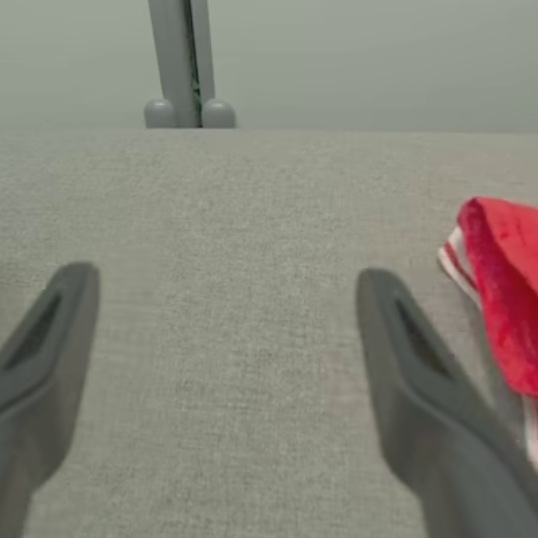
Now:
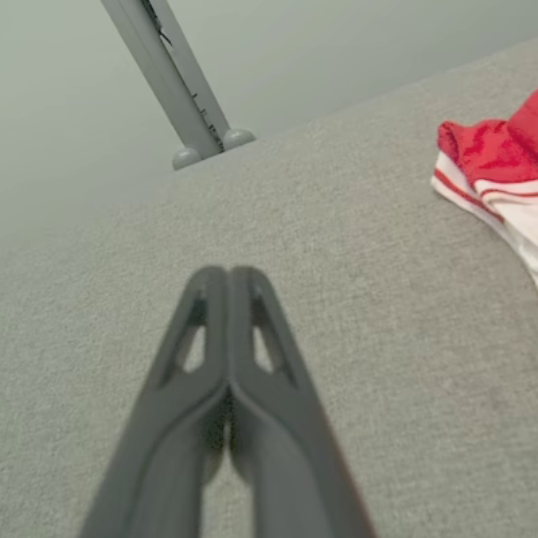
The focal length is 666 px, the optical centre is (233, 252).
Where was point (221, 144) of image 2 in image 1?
[200, 110]
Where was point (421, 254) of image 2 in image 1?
hidden
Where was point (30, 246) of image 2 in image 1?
out of view
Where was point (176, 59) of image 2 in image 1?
[189, 8]
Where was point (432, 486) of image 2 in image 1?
out of view
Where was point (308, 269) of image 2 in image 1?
[295, 296]
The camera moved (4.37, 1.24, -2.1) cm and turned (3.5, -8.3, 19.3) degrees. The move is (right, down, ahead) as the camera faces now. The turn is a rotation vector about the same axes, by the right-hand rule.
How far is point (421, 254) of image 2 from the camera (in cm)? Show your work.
Same point in image 1: hidden, so can't triangulate
Depth ≈ 29.4 cm
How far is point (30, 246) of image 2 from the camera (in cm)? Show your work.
Same point in image 1: out of view, so can't triangulate
Depth ≈ 49.8 cm
